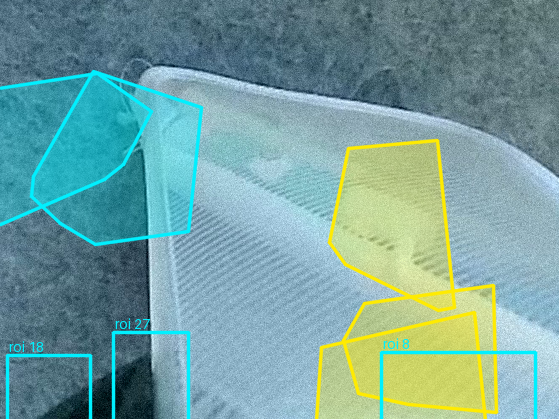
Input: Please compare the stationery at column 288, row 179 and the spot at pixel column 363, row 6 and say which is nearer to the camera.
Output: The stationery at column 288, row 179.
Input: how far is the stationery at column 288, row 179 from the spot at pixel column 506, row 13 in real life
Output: 12.9 centimeters.
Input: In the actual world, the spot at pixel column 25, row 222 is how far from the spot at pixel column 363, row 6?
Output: 15.2 centimeters.
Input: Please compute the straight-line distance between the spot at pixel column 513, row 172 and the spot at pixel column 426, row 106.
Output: 4.1 centimeters.
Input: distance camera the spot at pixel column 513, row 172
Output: 30.4 centimeters.
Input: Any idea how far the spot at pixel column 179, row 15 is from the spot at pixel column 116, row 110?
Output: 4.2 centimeters.
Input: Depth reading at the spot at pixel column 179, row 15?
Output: 28.0 centimeters.
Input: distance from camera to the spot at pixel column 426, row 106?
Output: 30.8 centimeters.
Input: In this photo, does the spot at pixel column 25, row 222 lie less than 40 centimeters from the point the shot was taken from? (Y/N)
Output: Y.
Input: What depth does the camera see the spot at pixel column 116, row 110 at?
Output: 26.9 centimeters.
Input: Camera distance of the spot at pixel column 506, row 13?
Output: 32.5 centimeters.
